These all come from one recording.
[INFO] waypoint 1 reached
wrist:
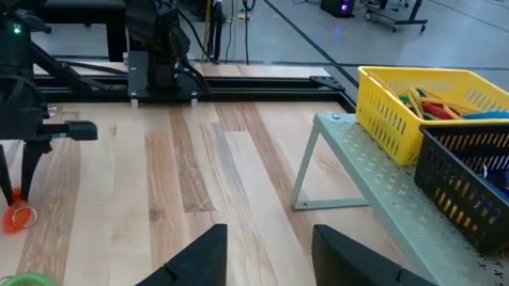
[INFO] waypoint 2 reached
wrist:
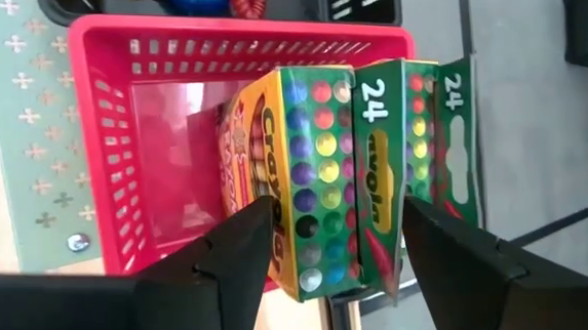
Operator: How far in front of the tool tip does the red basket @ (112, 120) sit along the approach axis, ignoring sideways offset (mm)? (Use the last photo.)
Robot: 34mm
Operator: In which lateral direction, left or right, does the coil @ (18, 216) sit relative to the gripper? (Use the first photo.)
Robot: left
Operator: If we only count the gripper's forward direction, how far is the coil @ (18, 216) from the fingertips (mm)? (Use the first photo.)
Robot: 262mm
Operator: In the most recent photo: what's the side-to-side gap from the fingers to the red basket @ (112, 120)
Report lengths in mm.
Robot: left by 90mm
